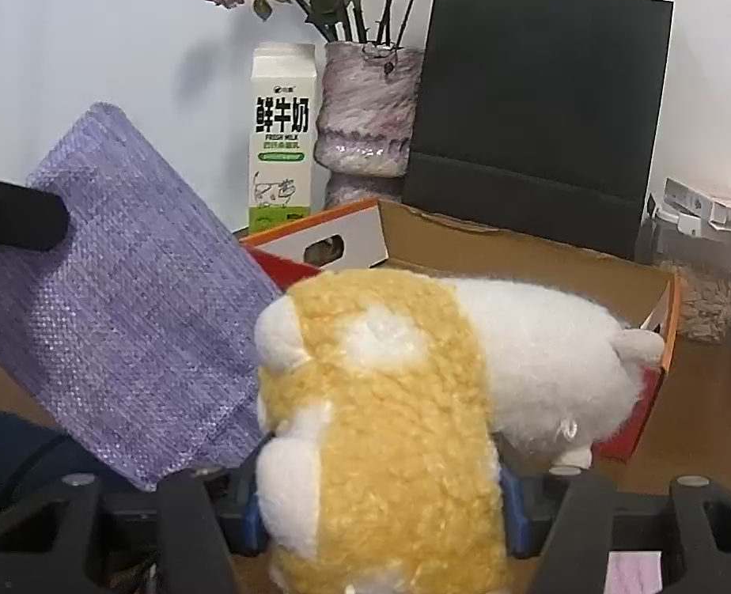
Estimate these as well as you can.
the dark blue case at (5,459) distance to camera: 25.5 cm
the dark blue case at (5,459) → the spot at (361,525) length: 24.9 cm
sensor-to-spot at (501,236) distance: 57.4 cm
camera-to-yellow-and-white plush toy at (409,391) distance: 11.6 cm
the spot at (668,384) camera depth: 44.5 cm
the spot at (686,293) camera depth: 52.0 cm
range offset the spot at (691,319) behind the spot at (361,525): 43.0 cm
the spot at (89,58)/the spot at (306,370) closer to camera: The spot at (306,370)
